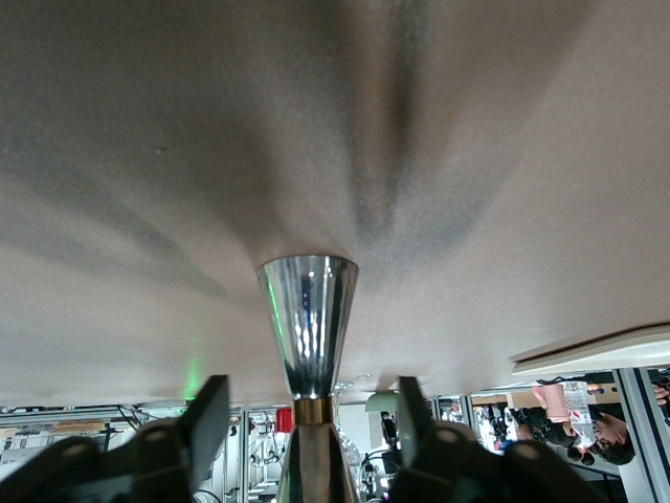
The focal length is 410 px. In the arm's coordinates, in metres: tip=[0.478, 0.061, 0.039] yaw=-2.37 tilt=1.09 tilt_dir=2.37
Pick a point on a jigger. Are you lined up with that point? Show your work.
Jigger: pixel (308, 288)
Spot straight below the gripper: (306, 289)
Error right in the picture ≈ 0.003 m
Error up in the picture ≈ 0.033 m
Picture right, in the arm's axes = (cos(yaw), sin(yaw)) = (cos(-2.37), sin(-2.37)) = (-0.717, -0.697)
Picture up, in the arm's axes = (-sin(yaw), cos(yaw)) = (0.697, -0.717)
Move = error right * picture right + error up * picture up = 0.003 * (-0.717, -0.697) + 0.033 * (0.697, -0.717) = (0.021, -0.026) m
Goal = tip + move = (0.478, 0.061) + (0.021, -0.026) = (0.499, 0.035) m
Distance to move = sqrt(0.021^2 + (-0.026)^2) = 0.033 m
Lined up (within 0.02 m)? 0.033 >= 0.02, so no
